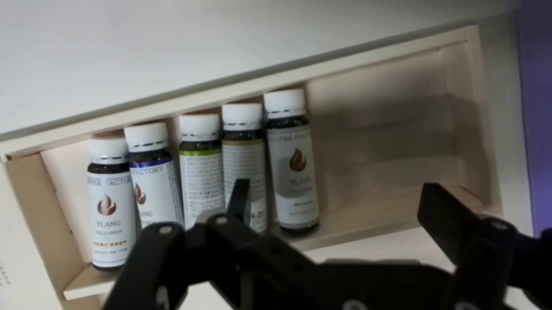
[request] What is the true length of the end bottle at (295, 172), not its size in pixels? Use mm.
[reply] I make the end bottle at (295, 172) about 79 mm.
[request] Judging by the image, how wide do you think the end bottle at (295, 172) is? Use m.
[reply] That'd be about 0.024 m.
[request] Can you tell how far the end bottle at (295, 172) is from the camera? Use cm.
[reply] 17.2 cm from the camera.
